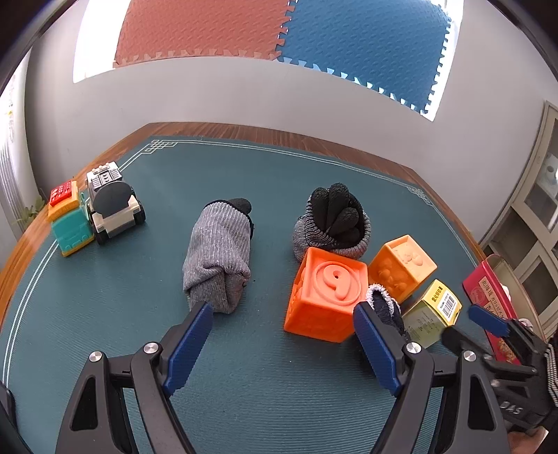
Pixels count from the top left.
[INFO] the point at <149, 352> range from camera: 6.5 cm.
[INFO] the point at <203, 397> depth from viewpoint: 11.7 cm.
[INFO] farther-by the point at <410, 291> vs the point at <217, 374>: 4.4 cm.
[INFO] distance between the point at <203, 397> and the point at <149, 352>: 8.4 cm.
[INFO] lens-to-point at <283, 98> distance: 54.1 cm.
